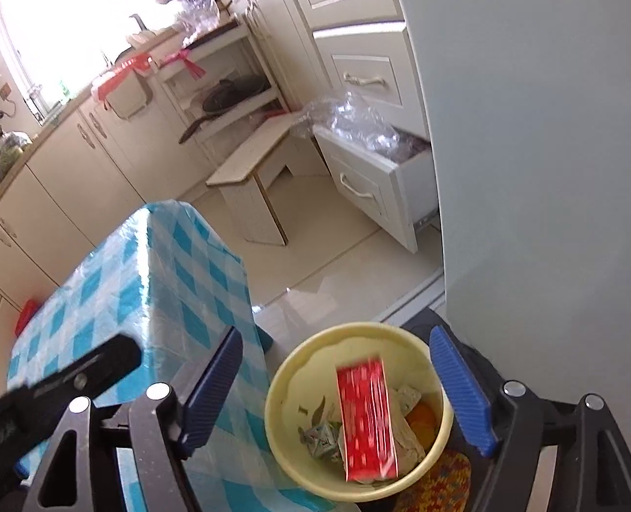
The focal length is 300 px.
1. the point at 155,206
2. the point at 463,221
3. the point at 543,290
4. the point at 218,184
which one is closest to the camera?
the point at 543,290

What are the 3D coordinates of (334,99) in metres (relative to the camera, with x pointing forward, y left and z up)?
(0.613, -0.037, 0.352)

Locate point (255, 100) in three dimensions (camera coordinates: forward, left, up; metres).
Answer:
(0.987, 0.227, 0.570)

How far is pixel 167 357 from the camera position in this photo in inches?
9.18

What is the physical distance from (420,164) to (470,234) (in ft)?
0.877

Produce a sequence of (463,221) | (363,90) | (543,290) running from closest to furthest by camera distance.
(543,290) < (463,221) < (363,90)

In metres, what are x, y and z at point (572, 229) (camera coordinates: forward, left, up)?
(0.154, -0.179, 0.018)

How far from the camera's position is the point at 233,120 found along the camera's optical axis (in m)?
0.994

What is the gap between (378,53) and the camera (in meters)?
0.419

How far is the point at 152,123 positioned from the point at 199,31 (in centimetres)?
45.3

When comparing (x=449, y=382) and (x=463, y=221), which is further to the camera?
(x=463, y=221)

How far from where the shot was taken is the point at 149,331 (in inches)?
9.45

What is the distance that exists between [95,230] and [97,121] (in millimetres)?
524

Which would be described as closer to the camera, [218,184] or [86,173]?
[218,184]

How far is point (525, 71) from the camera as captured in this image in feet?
0.385

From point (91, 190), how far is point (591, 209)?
1547mm

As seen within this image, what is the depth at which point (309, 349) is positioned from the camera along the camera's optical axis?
0.374 meters

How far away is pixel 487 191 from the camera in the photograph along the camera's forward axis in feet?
0.718

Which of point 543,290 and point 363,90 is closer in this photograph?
point 543,290

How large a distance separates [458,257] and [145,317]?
347mm

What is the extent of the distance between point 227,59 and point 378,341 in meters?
1.187

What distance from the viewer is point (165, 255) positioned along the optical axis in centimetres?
38.2

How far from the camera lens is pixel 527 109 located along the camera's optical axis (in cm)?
13.5
